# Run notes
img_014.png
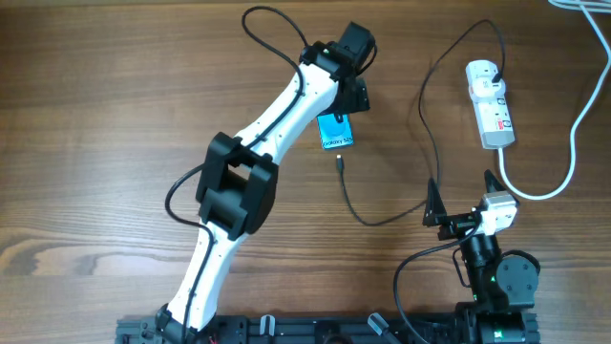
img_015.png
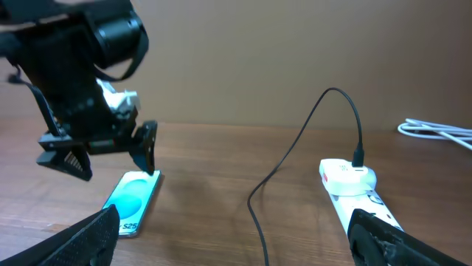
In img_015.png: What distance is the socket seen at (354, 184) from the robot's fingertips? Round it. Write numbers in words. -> Twenty-nine centimetres.
